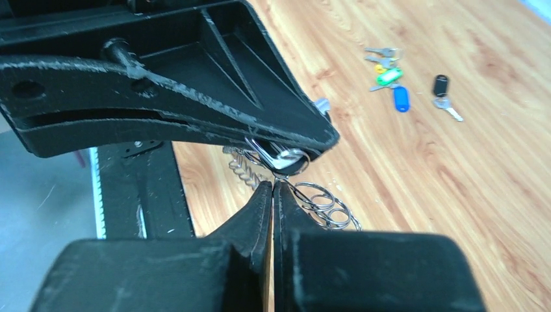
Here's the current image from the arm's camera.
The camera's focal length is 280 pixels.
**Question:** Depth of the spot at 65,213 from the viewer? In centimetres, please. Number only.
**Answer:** 40.9

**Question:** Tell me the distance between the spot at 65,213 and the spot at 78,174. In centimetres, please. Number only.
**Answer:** 6.2

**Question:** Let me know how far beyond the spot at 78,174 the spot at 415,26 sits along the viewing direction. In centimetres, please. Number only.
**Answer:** 8.9

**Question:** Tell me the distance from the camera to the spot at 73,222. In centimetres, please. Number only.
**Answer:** 40.2

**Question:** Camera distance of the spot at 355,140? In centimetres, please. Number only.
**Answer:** 43.0

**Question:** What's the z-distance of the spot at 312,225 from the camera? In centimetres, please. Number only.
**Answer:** 8.6

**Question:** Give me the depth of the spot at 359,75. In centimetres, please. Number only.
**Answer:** 48.4

